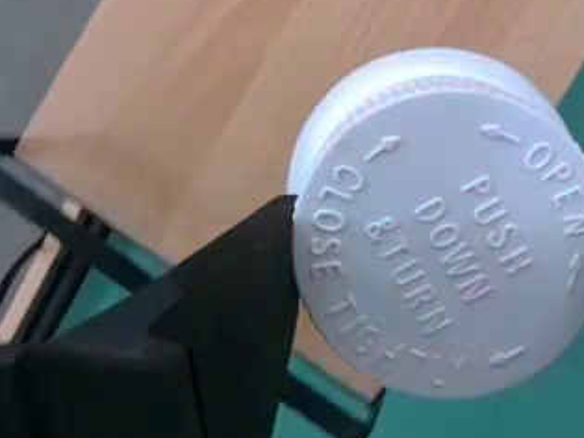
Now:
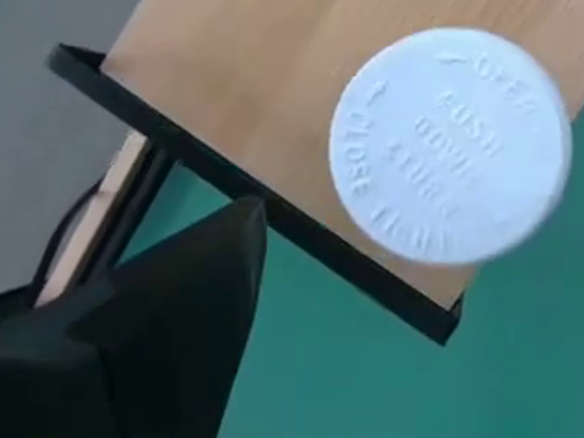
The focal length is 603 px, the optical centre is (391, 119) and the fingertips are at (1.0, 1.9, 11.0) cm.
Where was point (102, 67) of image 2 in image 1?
[16, 152]
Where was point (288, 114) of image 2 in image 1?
[208, 198]
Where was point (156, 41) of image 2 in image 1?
[70, 124]
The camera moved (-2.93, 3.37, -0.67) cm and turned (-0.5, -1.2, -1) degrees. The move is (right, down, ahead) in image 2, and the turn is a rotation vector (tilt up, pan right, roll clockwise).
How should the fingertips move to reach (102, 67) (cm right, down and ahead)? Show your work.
In image 1: (16, 152)
Lens distortion: small
Corrected for the turn = (16, 152) rotated by (0.5, 1.2, 1) degrees = (33, 140)
Parallax in y = 140 - 67 = 73 px
Pixels from centre = 140 - 119 = 21 px
Depth = (focal length · move down - pixels from centre · move ahead) / parallax = (603 · 3.37 - 21 · (-0.67)) / 73 = (2032.11 - (-14.07)) / 73 = 2046.18 / 73 = 28.0 cm
Right of the camera = (x - centre x) · depth / focal length = (102 - 391) · 28.0 / 603 = -13.4 cm
Down from the camera = (y - centre y) · depth / focal length = (67 - 119) · 28.0 / 603 = -2.4 cm
From the fingertips = (right, down, depth) - fingertips = (-13.4, -2.4, 28.0) - (1.0, 1.9, 11.0) = (-14.4, -4.3, 17.0) cm
Would closing now pinch that exact spot? no
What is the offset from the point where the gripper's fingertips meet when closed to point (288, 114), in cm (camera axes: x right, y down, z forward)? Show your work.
In image 1: (208, 198)
Lens distortion: small
Corrected for the turn = (208, 198) rotated by (0.5, 1.2, 1) degrees = (221, 189)
Parallax in y = 189 - 114 = 75 px
Pixels from centre = 189 - 119 = 70 px
Depth = (focal length · move down - pixels from centre · move ahead) / parallax = (603 · 3.37 - 70 · (-0.67)) / 75 = (2032.11 - (-46.9)) / 75 = 2079.01 / 75 = 27.7 cm
Right of the camera = (x - centre x) · depth / focal length = (288 - 391) · 27.7 / 603 = -4.7 cm
Down from the camera = (y - centre y) · depth / focal length = (114 - 119) · 27.7 / 603 = -0.2 cm
From the fingertips = (right, down, depth) - fingertips = (-4.7, -0.2, 27.7) - (1.0, 1.9, 11.0) = (-5.7, -2.1, 16.7) cm
Would closing now pinch that exact spot? no
